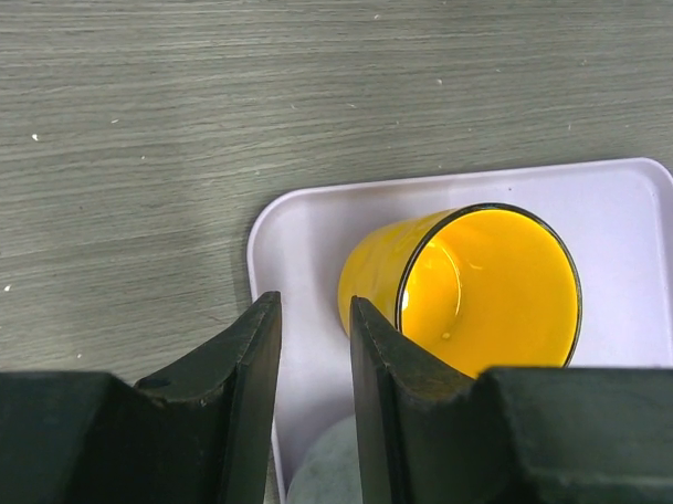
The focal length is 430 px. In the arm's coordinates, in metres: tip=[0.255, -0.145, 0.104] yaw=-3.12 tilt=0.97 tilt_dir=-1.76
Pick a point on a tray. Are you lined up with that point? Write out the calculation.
Tray: at (610, 208)
Spot straight below the gripper: (267, 294)
Error right in the picture ≈ 0.240 m
Error up in the picture ≈ 0.060 m
Picture right, in the arm's axes = (cos(yaw), sin(yaw)) = (cos(-3.12), sin(-3.12)) = (-1.000, -0.022)
Picture up, in the arm's axes = (-sin(yaw), cos(yaw)) = (0.022, -1.000)
Move = error right × picture right + error up × picture up = 0.240 × (-1.000, -0.022) + 0.060 × (0.022, -1.000) = (-0.239, -0.065) m
New position = tip + move = (0.255, -0.145) + (-0.239, -0.065) = (0.016, -0.210) m
Length of the move = √((-0.239)² + (-0.065)²) = 0.248 m
Lined up (within 0.02 m)? 0.248 ≥ 0.02, so no
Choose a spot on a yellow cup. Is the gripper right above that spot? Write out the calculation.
Yellow cup: at (477, 281)
Spot straight below the gripper: (267, 294)
Error right in the picture ≈ 0.111 m
Error up in the picture ≈ 0.008 m
Picture right, in the arm's axes = (cos(yaw), sin(yaw)) = (cos(-3.12), sin(-3.12)) = (-1.000, -0.022)
Picture up, in the arm's axes = (-sin(yaw), cos(yaw)) = (0.022, -1.000)
Move = error right × picture right + error up × picture up = 0.111 × (-1.000, -0.022) + 0.008 × (0.022, -1.000) = (-0.111, -0.010) m
New position = tip + move = (0.255, -0.145) + (-0.111, -0.010) = (0.144, -0.155) m
Length of the move = √((-0.111)² + (-0.010)²) = 0.111 m
Lined up (within 0.02 m)? 0.111 ≥ 0.02, so no
